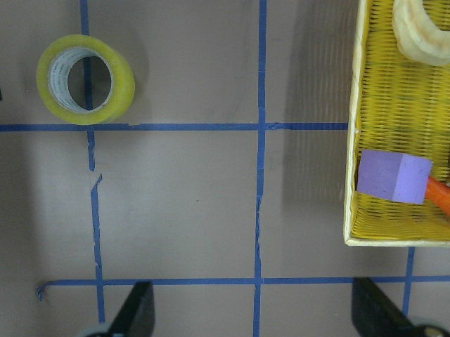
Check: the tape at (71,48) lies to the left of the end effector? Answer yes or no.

yes

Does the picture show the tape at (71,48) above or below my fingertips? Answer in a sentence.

The tape at (71,48) appears above the fingertips in the picture.

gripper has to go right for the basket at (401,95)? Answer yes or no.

yes

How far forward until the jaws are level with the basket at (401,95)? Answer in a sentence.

The approach depth from the fingertips to the basket at (401,95) is about 31 cm.

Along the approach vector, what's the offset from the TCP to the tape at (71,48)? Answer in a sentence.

To be level with the tape at (71,48), the gripper must still advance 26 cm.

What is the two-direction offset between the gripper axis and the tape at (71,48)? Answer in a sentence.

In the gripper's frame, pointing the fingers straight at the tape at (71,48) calls for a shift of 21 cm to the left and 18 cm up.

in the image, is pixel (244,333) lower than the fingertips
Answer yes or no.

Yes.

